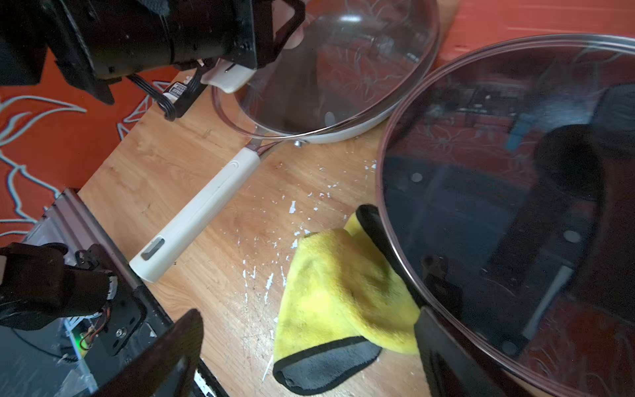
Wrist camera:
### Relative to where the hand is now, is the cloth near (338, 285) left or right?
right

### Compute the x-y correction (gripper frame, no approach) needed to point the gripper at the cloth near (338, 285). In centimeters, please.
right 2.4, down 7.4

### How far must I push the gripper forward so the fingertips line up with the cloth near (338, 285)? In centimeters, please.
8.6

